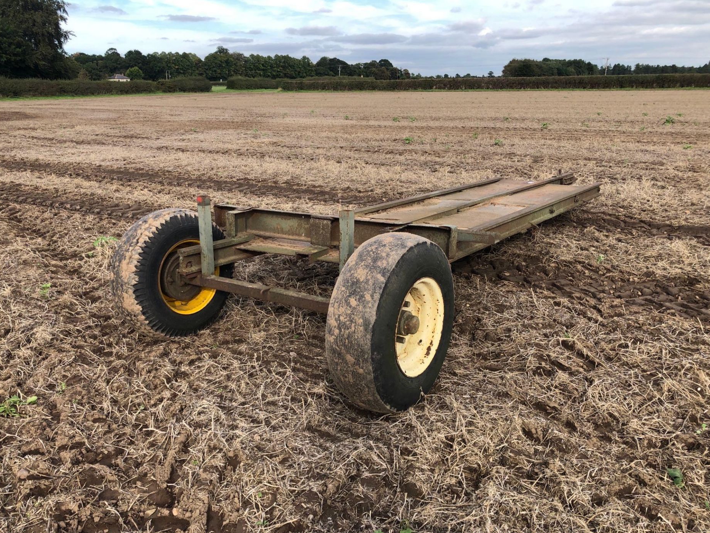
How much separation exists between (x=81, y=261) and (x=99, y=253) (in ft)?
0.72

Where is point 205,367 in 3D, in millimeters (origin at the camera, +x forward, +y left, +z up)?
(3409, 993, -668)

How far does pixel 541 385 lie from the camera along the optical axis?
3215mm

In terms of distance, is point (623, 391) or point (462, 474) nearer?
point (462, 474)

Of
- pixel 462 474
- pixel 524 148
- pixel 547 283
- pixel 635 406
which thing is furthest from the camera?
pixel 524 148

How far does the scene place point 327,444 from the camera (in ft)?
8.79

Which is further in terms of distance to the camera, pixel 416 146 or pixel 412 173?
pixel 416 146

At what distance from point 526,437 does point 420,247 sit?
1161mm

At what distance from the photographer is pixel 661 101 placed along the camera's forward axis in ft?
113

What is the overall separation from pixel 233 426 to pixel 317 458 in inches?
21.9

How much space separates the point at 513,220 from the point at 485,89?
59769 millimetres

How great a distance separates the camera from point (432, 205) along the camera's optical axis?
5.38 meters

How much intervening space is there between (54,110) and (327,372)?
33564 millimetres

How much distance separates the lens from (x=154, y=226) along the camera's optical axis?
11.5 feet

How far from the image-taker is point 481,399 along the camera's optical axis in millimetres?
3048

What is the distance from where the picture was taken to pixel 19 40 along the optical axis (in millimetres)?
55671

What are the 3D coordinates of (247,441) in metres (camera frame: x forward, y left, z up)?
(2.70, 0.57, -0.92)

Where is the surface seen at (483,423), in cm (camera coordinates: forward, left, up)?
(280, -70, -85)

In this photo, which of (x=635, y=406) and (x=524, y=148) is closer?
(x=635, y=406)

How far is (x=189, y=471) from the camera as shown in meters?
2.51

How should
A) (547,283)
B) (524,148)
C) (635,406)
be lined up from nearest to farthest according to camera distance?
1. (635,406)
2. (547,283)
3. (524,148)

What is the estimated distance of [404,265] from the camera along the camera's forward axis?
8.84 feet

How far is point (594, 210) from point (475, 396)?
5300mm
